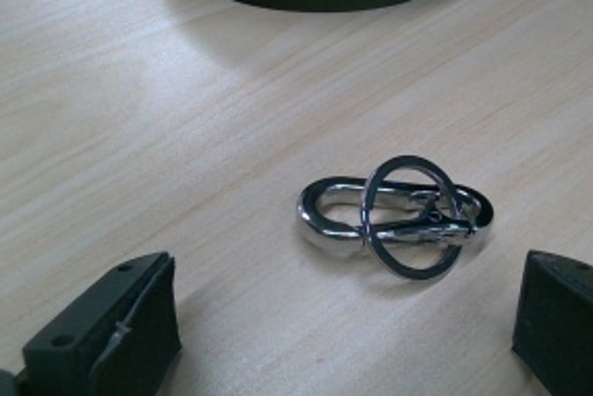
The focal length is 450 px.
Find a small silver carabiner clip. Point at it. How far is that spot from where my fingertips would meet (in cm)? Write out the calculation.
Where the fingertips would meet: pixel (341, 278), depth ≈ 11.4 cm
Small silver carabiner clip: pixel (453, 208), depth ≈ 11.2 cm
Forward = object depth - fingertip depth = 11.2 - 11.4 = -0.2 cm
Right of the fingertips ≈ 2.8 cm
Down from the fingertips ≈ -1.8 cm
Distance = √(forward² + right² + down²) = √((-0.2)² + 2.8² + (-1.8)²) = 3.3 cm
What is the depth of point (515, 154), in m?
0.132
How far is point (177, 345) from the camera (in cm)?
10.2
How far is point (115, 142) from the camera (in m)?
0.133
